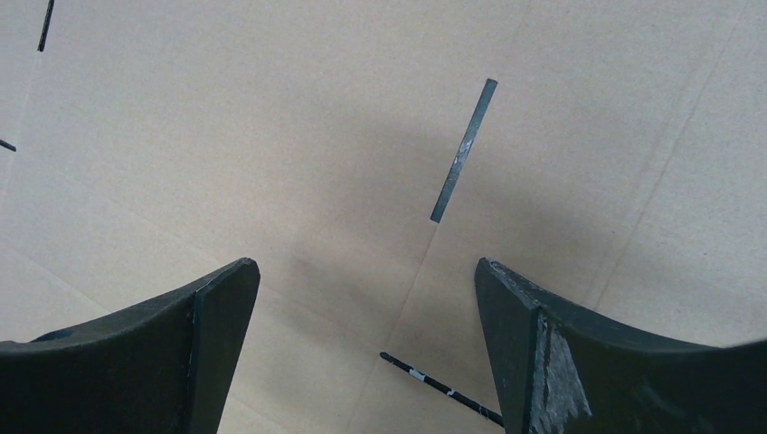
pixel of the slit: (x=463, y=149)
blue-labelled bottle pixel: not in view
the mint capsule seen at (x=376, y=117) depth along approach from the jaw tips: not in frame
